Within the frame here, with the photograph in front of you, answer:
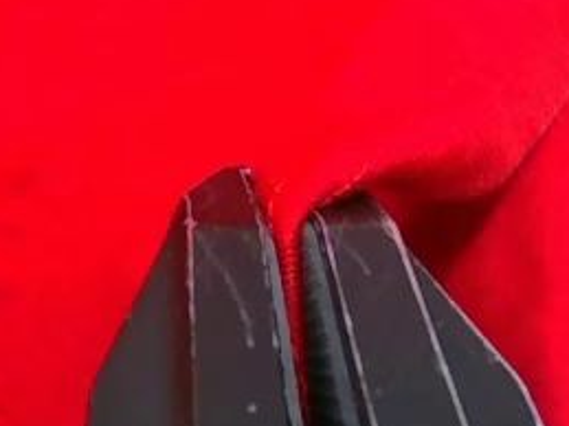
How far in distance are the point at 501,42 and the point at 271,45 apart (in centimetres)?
3.2

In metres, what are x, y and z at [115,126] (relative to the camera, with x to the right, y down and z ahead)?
(-0.023, -0.012, 0.114)

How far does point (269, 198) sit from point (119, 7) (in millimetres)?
50

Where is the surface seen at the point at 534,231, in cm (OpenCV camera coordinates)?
(2.8, 0.2, 10.2)

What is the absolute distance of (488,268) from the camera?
0.329 feet

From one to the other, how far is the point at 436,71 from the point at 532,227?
0.067 feet

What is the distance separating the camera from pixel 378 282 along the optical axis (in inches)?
2.82

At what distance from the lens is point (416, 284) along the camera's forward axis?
7.2cm

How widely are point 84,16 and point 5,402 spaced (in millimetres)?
53

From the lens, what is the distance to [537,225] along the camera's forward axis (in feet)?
0.334

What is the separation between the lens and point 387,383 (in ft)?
0.212

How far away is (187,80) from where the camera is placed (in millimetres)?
117

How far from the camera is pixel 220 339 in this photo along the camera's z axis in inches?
2.58

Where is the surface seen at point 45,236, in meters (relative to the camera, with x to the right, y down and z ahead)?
(-0.031, 0.003, 0.110)

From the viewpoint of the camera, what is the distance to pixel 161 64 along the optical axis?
11.8 cm

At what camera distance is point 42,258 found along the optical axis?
0.110m
